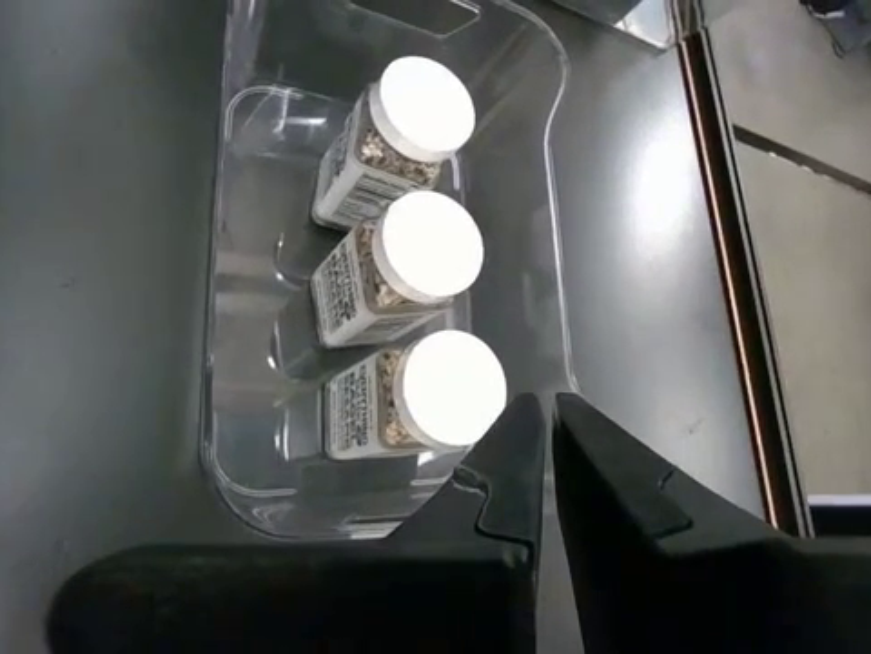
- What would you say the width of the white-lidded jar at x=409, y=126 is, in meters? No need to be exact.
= 0.05
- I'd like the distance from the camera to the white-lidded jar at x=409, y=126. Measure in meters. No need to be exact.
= 0.25
